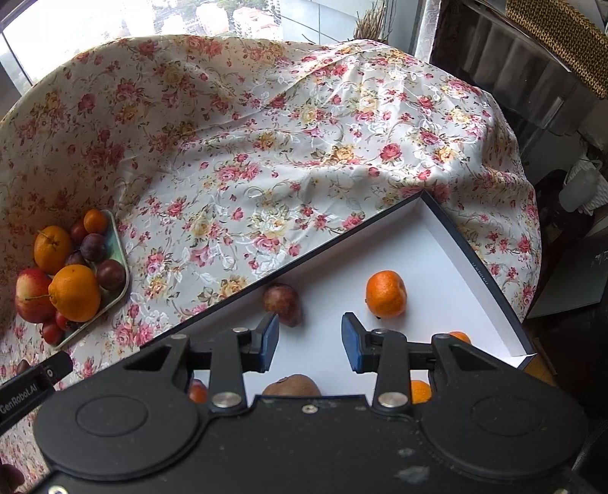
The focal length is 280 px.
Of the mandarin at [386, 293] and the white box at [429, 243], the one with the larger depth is the white box.
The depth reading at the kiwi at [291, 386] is 0.21 m.
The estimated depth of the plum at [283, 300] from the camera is 0.24 m.
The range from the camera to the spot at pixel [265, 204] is 0.31 m.
